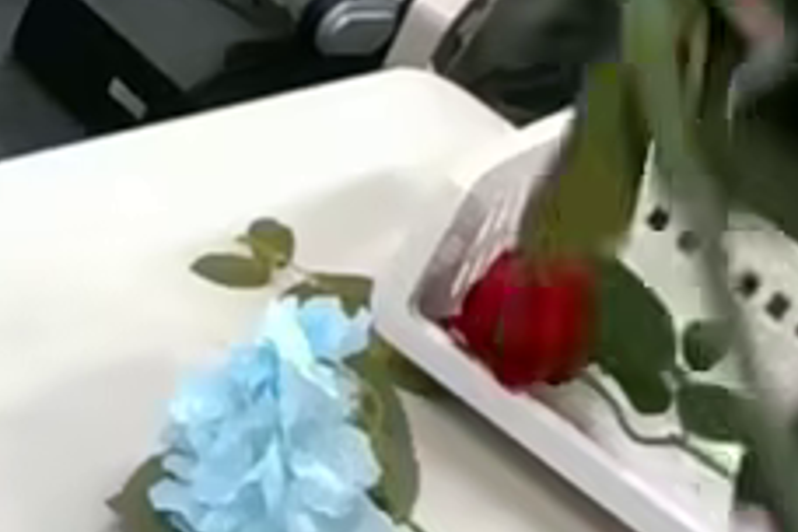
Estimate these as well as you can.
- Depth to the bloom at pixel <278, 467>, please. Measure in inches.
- Maybe 20.8 in.
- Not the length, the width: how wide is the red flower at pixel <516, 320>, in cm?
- Somewhere near 7.2 cm.
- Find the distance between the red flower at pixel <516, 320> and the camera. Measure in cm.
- 72.1 cm.
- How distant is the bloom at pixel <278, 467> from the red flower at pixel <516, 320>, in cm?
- It comes to 21.5 cm.
